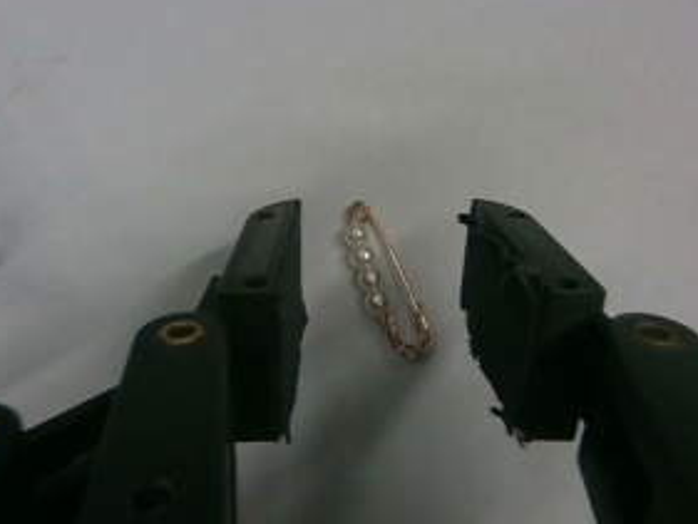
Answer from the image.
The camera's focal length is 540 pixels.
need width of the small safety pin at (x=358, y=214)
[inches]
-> 0.4 inches
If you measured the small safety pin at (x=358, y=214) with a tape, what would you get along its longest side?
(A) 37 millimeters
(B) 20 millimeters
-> A
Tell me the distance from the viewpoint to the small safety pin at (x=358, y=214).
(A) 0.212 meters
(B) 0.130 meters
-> B
